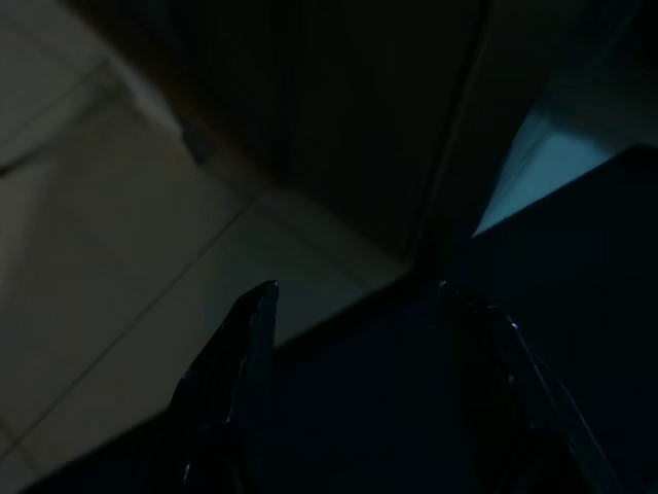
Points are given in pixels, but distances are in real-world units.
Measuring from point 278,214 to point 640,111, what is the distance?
28.29 inches

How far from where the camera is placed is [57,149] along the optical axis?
2.901 feet

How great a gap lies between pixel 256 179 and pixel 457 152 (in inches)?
20.29

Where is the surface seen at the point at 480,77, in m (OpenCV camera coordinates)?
(0.113, -0.124, 0.304)

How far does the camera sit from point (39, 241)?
81.6 cm

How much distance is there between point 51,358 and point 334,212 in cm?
58.9

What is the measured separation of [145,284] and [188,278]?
3.30 inches

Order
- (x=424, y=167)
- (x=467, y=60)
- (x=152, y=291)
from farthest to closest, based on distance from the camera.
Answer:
(x=152, y=291) → (x=424, y=167) → (x=467, y=60)

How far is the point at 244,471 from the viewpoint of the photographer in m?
0.07

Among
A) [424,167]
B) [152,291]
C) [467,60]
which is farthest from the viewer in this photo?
[152,291]

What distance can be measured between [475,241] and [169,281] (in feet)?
1.84

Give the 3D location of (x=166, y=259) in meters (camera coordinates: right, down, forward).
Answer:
(-0.313, 0.028, 0.788)

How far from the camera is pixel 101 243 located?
80.7 cm

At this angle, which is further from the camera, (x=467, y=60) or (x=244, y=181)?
(x=244, y=181)

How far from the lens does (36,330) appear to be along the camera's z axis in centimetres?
76.6

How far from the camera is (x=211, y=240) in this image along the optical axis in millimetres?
795

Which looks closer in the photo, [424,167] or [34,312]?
[424,167]

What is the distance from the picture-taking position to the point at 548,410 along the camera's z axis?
6.6cm

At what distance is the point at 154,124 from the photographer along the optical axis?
35.03 inches

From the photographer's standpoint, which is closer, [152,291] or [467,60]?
[467,60]

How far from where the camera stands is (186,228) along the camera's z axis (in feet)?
2.64

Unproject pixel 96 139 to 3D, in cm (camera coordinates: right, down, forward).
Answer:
(-50.7, -23.0, 88.6)

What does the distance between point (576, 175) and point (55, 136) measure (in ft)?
3.54
